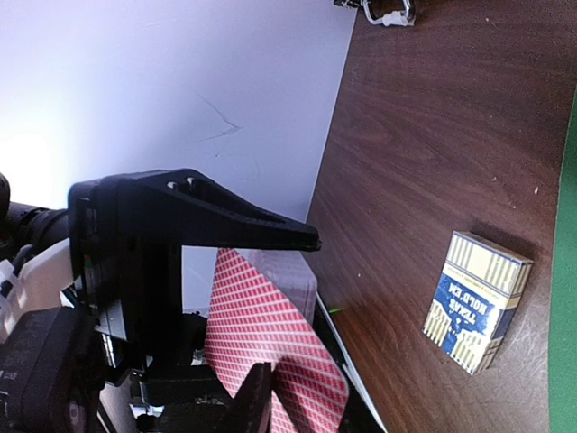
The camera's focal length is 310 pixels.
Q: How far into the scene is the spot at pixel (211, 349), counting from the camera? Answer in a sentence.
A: By my estimate, the spot at pixel (211, 349) is 125 millimeters from the camera.
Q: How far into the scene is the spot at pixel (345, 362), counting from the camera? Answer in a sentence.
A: By my estimate, the spot at pixel (345, 362) is 381 millimeters from the camera.
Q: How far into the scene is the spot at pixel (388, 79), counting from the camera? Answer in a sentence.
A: By my estimate, the spot at pixel (388, 79) is 336 millimeters from the camera.
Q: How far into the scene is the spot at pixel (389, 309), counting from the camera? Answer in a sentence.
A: By my estimate, the spot at pixel (389, 309) is 311 millimeters from the camera.
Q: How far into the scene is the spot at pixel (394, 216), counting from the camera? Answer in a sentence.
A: By my estimate, the spot at pixel (394, 216) is 318 millimeters from the camera.
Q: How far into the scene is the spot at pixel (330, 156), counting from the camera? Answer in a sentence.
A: By my estimate, the spot at pixel (330, 156) is 480 millimeters from the camera.
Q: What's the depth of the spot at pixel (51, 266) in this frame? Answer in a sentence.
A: By my estimate, the spot at pixel (51, 266) is 90 millimeters from the camera.
